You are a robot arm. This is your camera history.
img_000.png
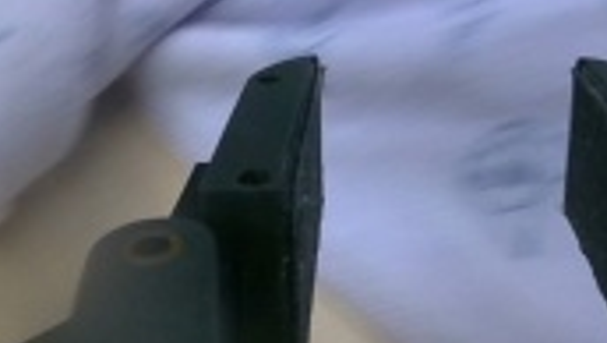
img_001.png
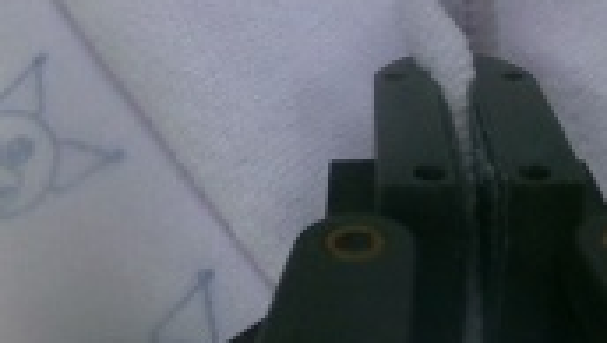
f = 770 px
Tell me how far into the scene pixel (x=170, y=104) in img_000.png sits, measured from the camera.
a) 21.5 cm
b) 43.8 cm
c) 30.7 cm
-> a)
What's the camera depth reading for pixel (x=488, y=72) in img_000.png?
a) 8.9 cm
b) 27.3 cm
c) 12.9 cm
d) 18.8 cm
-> d)
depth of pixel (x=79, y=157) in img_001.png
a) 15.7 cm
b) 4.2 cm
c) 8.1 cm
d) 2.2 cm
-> a)
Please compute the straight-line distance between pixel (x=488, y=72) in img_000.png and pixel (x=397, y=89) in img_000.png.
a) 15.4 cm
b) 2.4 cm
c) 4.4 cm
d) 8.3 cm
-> b)
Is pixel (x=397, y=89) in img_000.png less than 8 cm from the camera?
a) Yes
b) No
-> b)
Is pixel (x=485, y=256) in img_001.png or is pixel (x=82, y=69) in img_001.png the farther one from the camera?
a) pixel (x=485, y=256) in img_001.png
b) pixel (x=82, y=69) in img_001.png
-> b)
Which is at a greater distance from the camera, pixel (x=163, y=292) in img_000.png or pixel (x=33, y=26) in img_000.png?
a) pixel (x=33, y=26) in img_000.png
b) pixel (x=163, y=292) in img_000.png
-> a)
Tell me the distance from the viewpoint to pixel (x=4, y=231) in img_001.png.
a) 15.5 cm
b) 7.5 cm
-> a)
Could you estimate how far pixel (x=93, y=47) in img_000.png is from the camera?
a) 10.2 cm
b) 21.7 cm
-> b)
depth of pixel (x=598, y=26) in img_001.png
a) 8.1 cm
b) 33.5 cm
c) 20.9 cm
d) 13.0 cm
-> d)
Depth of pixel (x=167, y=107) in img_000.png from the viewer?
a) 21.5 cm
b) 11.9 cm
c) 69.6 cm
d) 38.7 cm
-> a)
